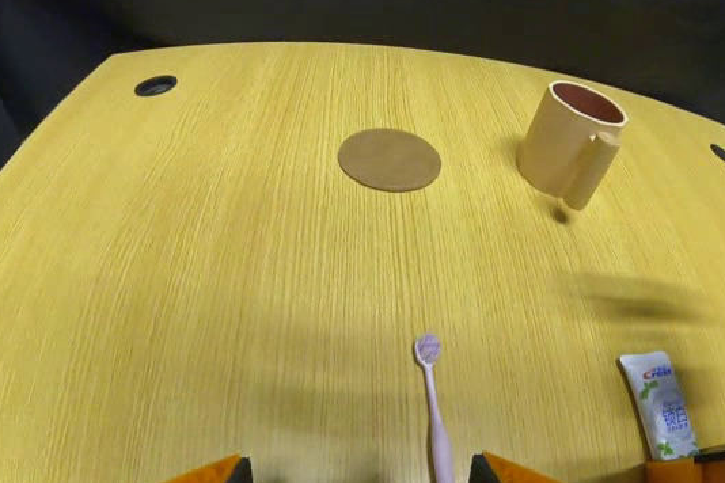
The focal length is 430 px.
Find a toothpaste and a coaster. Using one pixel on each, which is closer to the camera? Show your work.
Toothpaste: at (659, 395), depth: about 26.2 cm
Coaster: at (387, 158), depth: about 37.8 cm
Depths: 26.2 < 37.8
Closer: toothpaste
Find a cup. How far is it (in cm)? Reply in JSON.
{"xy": [568, 151], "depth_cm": 32.9}
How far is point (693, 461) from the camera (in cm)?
18.7
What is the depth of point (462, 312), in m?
0.295
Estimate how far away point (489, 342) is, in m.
0.284
